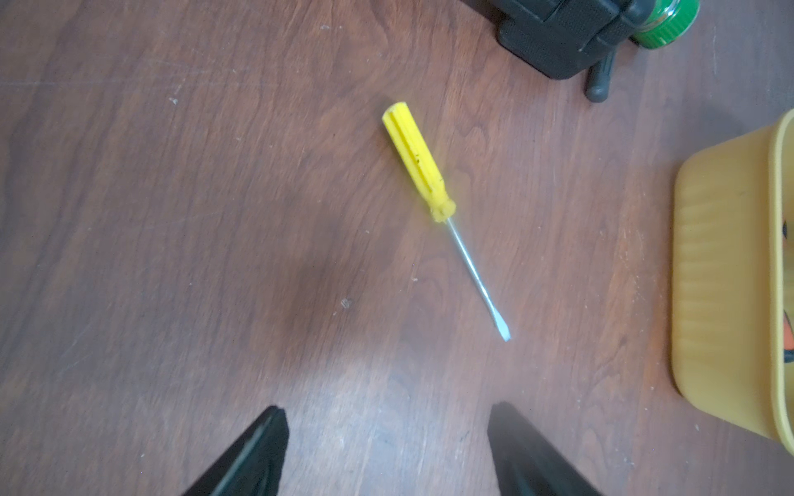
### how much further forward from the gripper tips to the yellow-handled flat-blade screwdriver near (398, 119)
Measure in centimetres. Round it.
11

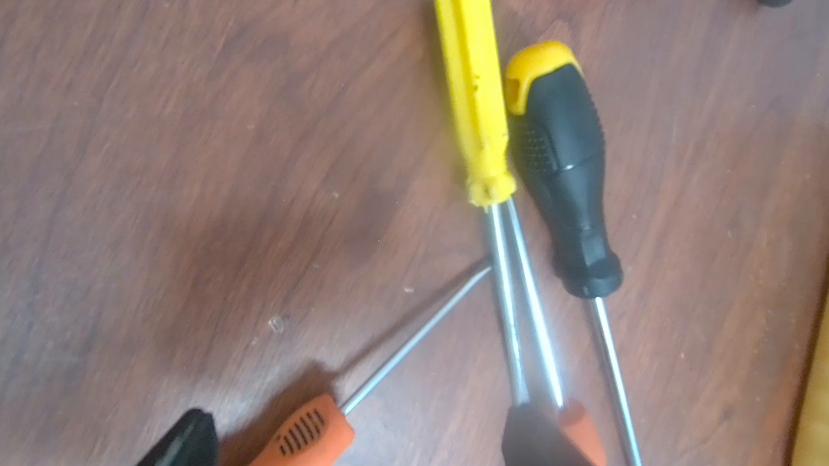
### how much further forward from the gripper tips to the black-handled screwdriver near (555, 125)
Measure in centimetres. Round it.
6

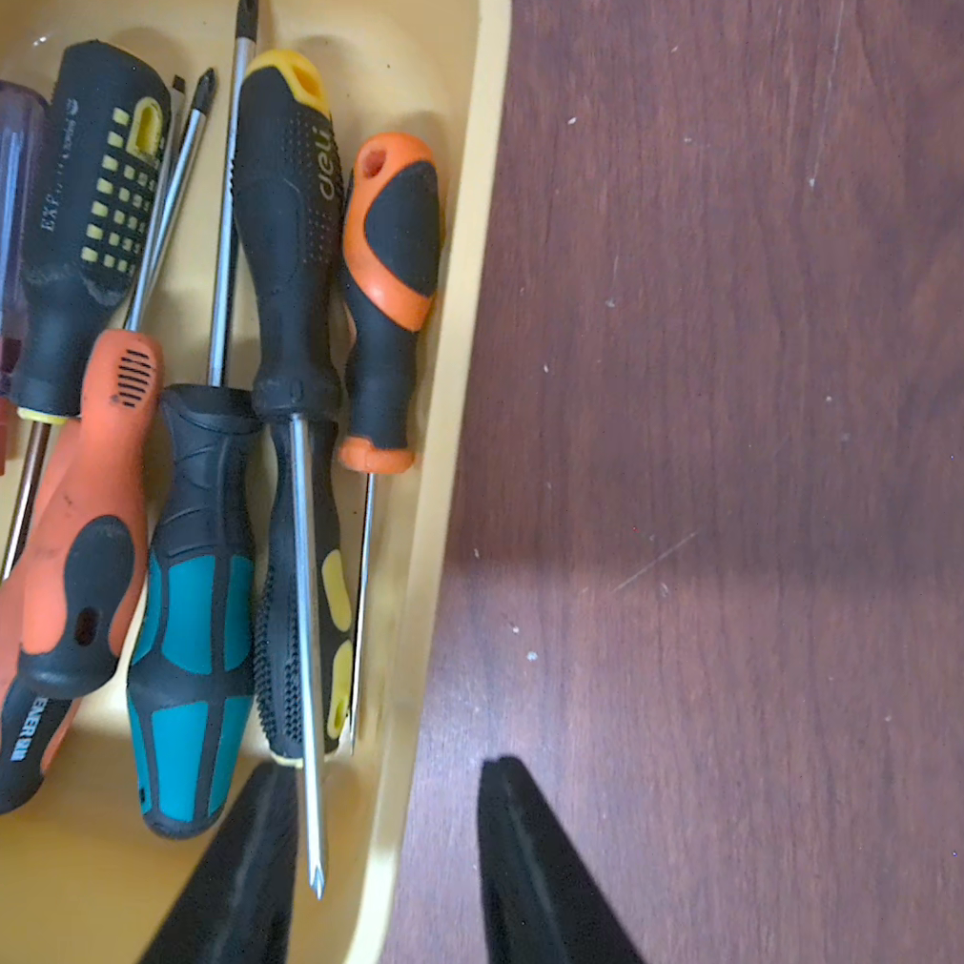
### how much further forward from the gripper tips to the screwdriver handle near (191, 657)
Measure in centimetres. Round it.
5

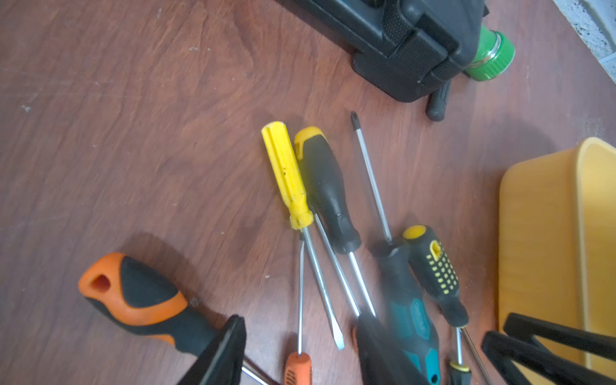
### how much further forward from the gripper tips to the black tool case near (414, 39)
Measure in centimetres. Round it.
11

